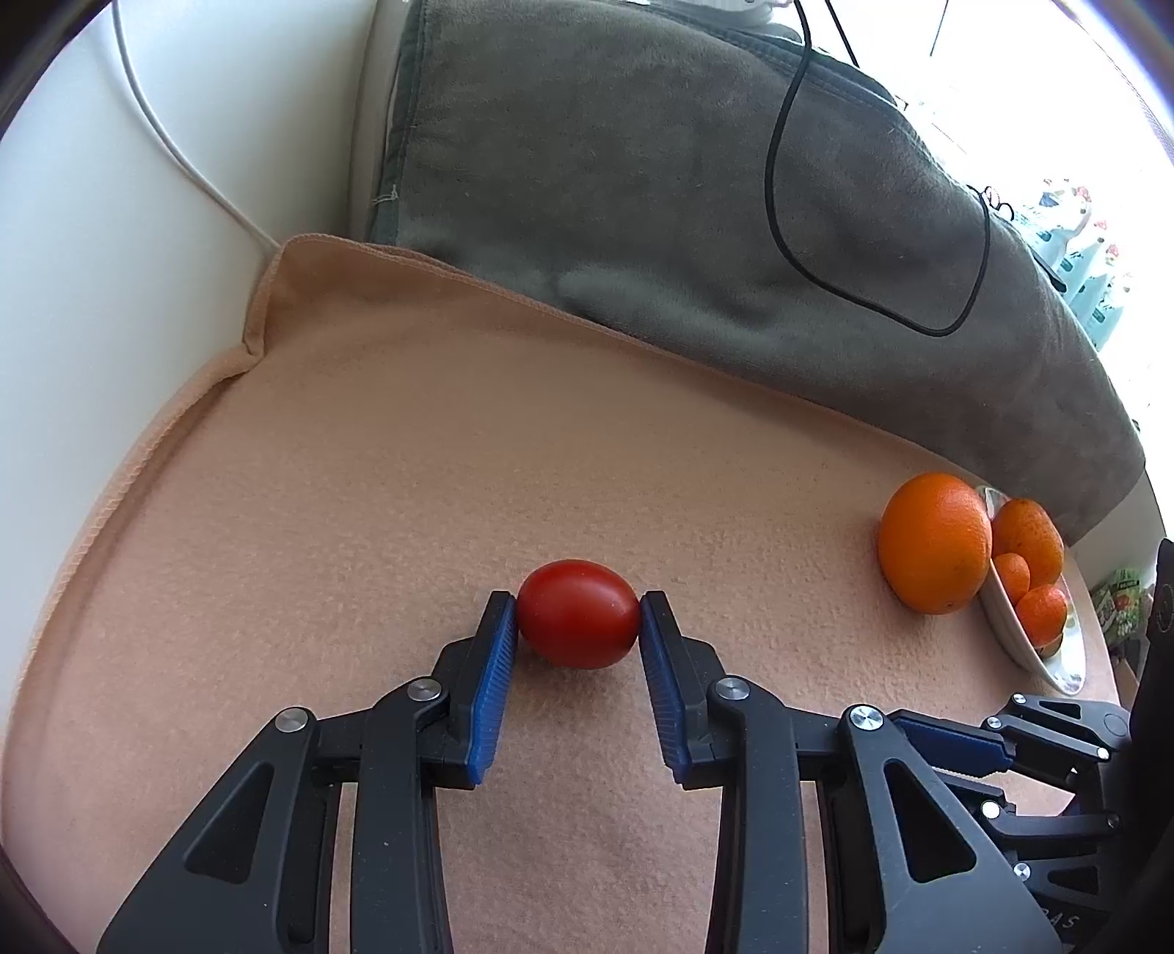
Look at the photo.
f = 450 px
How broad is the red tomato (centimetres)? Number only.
3.2
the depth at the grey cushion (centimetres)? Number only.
18.2
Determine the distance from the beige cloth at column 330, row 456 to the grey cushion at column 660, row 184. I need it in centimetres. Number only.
19.2
